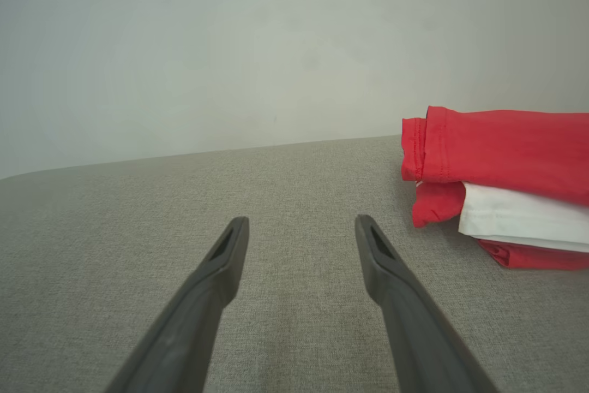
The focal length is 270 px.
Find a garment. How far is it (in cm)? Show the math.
Position in the image: (506, 216)
Edges: (556, 249), (564, 202)
Size in the image = √((564 − 556)² + (249 − 202)²) = 48 px
Actual size ≈ 3.1 cm
Depth = focal length × actual size / size in the image = 270 × 3.1 / 48 = 17.4 cm
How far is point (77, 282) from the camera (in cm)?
21.8
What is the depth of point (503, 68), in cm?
48.6
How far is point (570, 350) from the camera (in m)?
0.146
